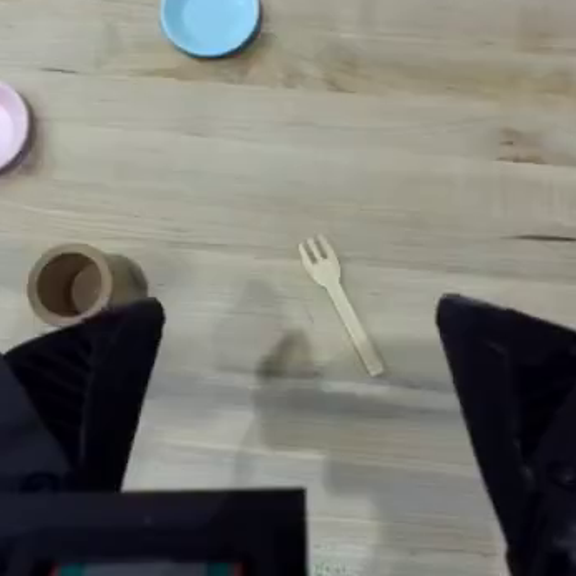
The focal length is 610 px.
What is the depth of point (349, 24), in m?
0.49
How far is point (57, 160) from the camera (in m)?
0.48
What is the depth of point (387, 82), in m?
0.48
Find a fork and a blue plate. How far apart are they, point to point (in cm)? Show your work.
Fork: pixel (322, 266), depth ≈ 45.5 cm
Blue plate: pixel (211, 5), depth ≈ 48.9 cm
Difference across the image ≈ 22.8 cm
Depth difference = 48.9 − 45.5 = 3.4 cm
Total distance = √(difference across the image² + depth difference²) = √(22.8² + 3.4²) = 23.1 cm
